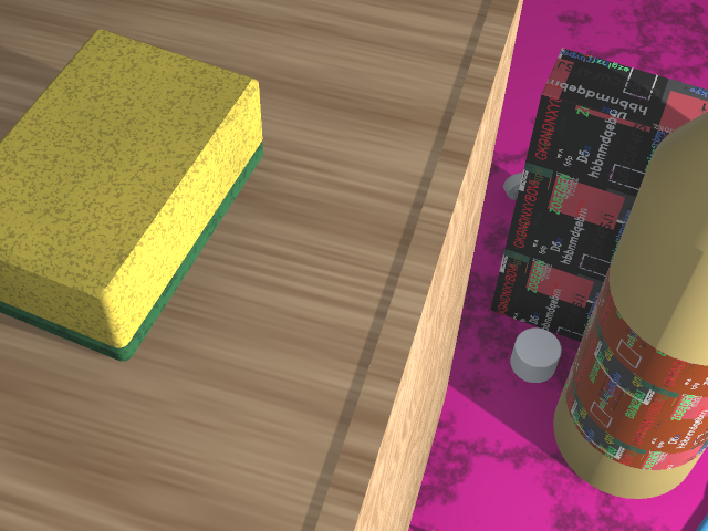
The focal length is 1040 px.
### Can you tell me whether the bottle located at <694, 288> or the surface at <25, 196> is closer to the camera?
surface at <25, 196>

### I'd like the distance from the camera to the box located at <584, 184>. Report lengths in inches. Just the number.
22.5

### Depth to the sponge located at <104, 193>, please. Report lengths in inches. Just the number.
10.9

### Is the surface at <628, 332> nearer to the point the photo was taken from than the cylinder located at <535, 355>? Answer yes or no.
Yes.

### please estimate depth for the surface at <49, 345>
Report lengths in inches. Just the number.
11.3

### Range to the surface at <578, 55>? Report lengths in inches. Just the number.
21.7

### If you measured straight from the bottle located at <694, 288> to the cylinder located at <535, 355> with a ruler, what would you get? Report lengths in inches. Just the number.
8.1

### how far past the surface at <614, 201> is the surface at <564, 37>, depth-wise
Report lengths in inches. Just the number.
11.3

